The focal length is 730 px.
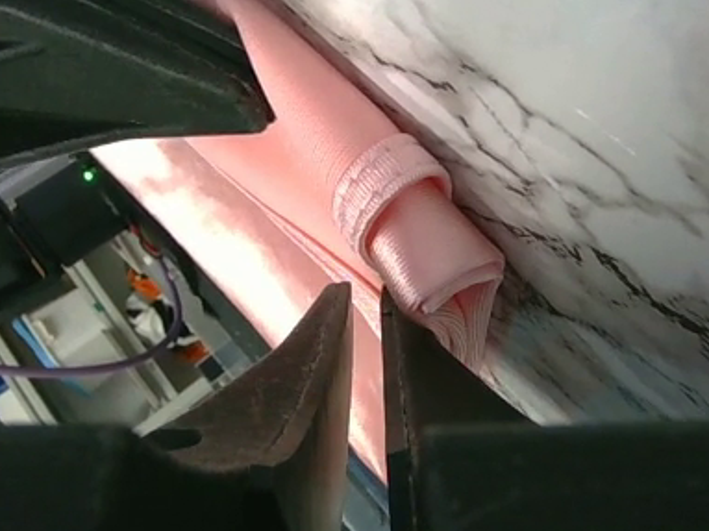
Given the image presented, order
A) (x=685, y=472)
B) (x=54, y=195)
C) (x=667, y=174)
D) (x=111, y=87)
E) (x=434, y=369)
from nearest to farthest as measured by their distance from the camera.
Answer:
(x=685, y=472) → (x=667, y=174) → (x=434, y=369) → (x=111, y=87) → (x=54, y=195)

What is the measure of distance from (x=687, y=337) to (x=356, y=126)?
0.05m

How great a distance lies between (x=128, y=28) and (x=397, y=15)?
4.4 cm

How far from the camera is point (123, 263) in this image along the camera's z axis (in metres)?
2.44

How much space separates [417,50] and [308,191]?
0.04m

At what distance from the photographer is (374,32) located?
9.6cm

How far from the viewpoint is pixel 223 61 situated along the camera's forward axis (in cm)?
11.4

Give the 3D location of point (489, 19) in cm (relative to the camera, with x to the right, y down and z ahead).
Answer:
(1.4, -2.6, 7.4)

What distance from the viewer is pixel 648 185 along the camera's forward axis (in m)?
0.07

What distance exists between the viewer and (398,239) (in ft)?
0.34

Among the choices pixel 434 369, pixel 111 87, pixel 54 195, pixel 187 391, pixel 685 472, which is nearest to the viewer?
pixel 685 472

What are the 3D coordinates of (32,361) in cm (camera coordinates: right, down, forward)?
(-97.4, 28.7, 229.0)

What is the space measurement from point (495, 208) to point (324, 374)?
0.110 feet

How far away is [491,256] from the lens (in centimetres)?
10.3

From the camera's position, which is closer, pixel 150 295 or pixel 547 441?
pixel 547 441

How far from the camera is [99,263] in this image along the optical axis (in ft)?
8.00

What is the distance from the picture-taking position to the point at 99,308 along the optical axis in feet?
7.66

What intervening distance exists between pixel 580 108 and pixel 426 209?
34mm

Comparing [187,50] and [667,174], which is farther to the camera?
[187,50]

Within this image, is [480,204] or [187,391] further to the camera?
[187,391]

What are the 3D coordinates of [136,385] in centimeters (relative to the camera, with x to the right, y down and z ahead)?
(-70.8, 38.7, 245.2)

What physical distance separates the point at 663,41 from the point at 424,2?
32 mm

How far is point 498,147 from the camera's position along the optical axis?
89mm
